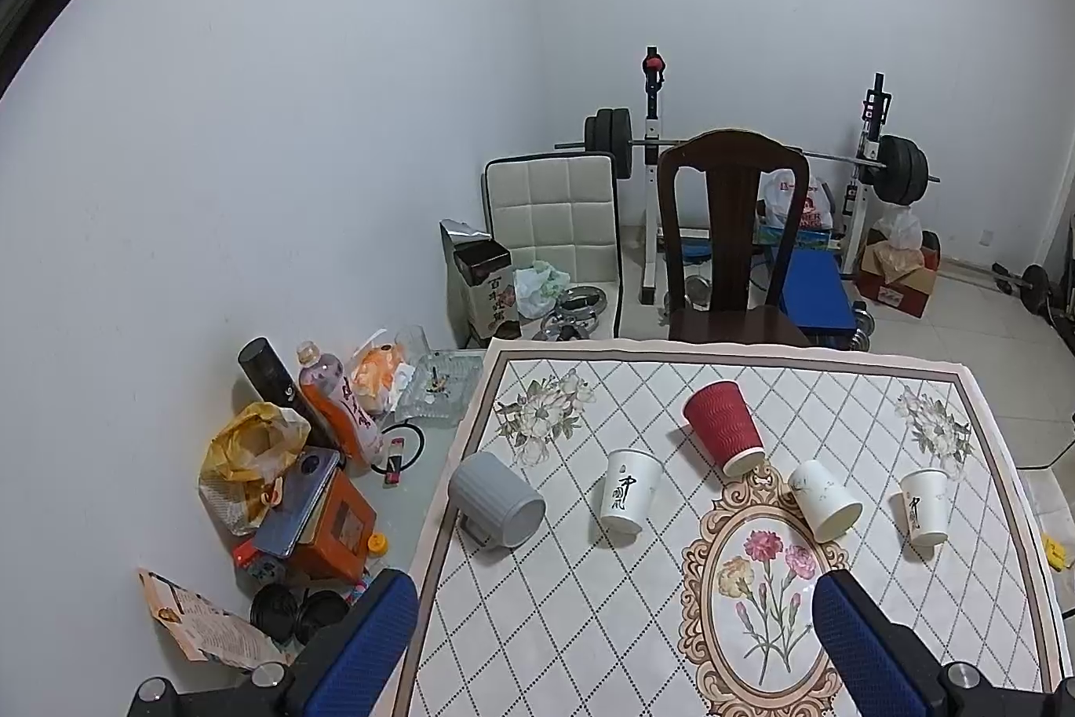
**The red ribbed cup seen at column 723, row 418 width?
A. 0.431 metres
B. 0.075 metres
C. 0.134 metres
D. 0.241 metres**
B

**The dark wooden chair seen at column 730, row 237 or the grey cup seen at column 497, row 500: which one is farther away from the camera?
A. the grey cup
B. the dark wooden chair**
B

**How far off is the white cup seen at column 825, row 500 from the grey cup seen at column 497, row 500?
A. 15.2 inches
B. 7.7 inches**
A

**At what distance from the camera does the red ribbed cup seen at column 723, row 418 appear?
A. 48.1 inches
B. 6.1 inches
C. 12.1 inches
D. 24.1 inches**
D

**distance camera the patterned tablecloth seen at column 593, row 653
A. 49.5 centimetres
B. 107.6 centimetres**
A

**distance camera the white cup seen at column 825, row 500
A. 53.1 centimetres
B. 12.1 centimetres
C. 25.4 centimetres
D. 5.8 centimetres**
A

